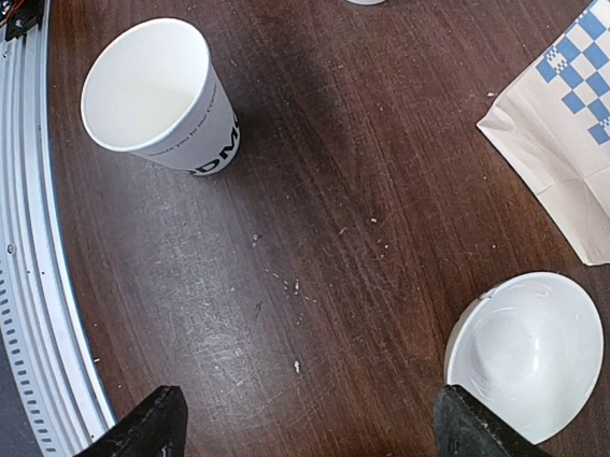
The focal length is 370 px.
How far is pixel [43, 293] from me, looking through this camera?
Maybe 29 centimetres.
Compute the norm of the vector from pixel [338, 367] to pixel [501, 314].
Straight line: 13 centimetres.
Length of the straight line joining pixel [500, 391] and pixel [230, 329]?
The distance is about 21 centimetres.
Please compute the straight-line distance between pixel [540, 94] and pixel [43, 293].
My estimate is 44 centimetres.
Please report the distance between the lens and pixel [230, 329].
Somewhere near 27 centimetres.
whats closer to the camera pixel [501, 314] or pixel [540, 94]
Pixel [540, 94], it seems.
